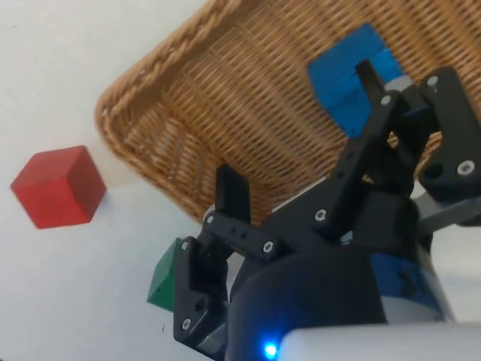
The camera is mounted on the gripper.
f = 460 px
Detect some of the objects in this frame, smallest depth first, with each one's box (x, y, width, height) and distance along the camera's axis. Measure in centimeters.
blue cube: [308, 24, 95, 114], 27.7 cm
wicker basket: [95, 0, 386, 223], 34.3 cm
red cube: [11, 146, 95, 83], 36.6 cm
green block: [147, 238, 36, 73], 43.9 cm

